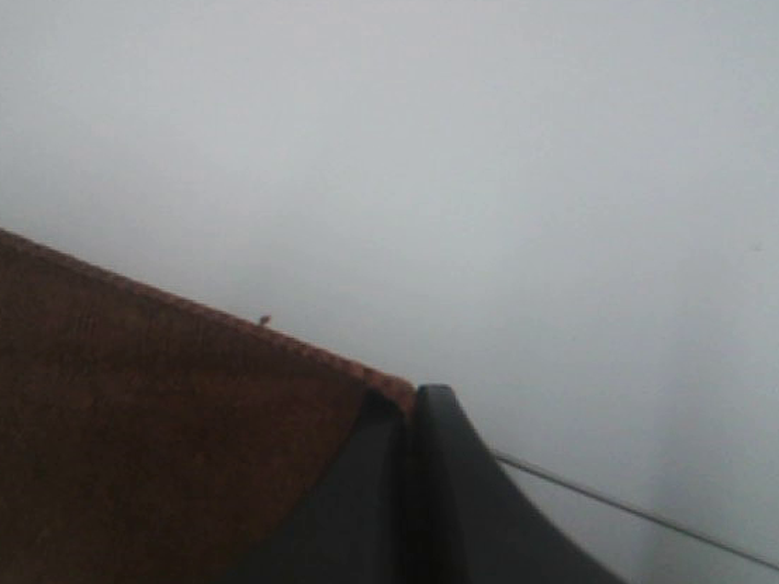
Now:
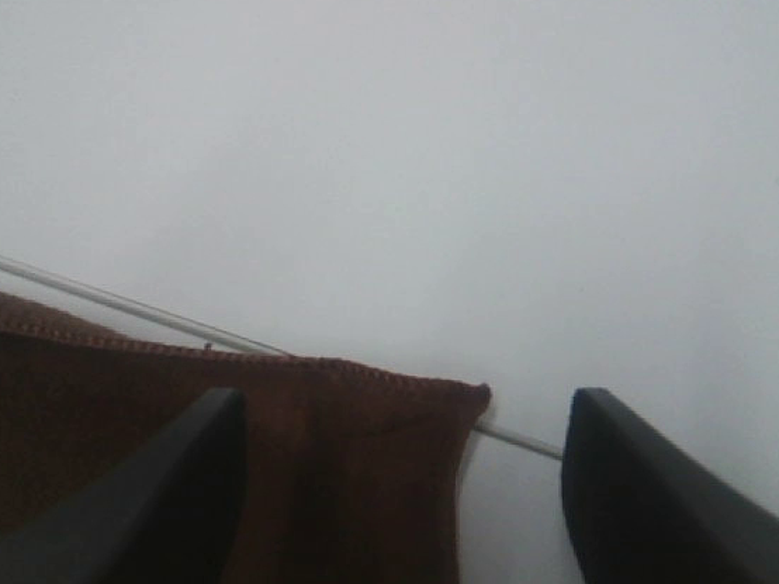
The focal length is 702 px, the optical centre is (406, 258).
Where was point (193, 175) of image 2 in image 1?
[250, 236]
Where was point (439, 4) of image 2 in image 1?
[458, 81]
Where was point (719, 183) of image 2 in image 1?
[689, 250]
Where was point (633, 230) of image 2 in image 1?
[611, 291]
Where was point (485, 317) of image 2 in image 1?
[483, 364]
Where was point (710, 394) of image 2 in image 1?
[663, 435]
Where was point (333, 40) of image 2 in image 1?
[367, 114]
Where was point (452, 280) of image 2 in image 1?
[457, 331]
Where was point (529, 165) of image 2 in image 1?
[527, 231]
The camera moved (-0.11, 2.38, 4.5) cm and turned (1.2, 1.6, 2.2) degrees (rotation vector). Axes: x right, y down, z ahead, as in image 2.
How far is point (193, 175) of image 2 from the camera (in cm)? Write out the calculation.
Same point in image 1: (250, 236)
Lens distortion: small
With the camera's turn undone = (250, 236) rotated by (-1.2, -1.6, -2.2) degrees = (229, 257)
Disparity in y = 257 − 175 = 82 px
Pixels from centre = 257 − 258 = -1 px
Depth = (focal length × move down − pixels from centre × move ahead) / disparity = (702 × 2.38 − (-1) × 4.5) / 82 = (1670.76 − (-4.5)) / 82 = 1675.26 / 82 = 20.4 cm
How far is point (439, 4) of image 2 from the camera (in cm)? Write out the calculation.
Same point in image 1: (458, 81)
Lens distortion: small
With the camera's turn undone = (458, 81) rotated by (-1.2, -1.6, -2.2) degrees = (432, 95)
Disparity in y = 95 − 4 = 91 px
Pixels from centre = 95 − 258 = -163 px
Depth = (focal length × move down − pixels from centre × move ahead) / disparity = (702 × 2.38 − (-163) × 4.5) / 91 = (1670.76 − (-733.5)) / 91 = 2404.26 / 91 = 26.4 cm
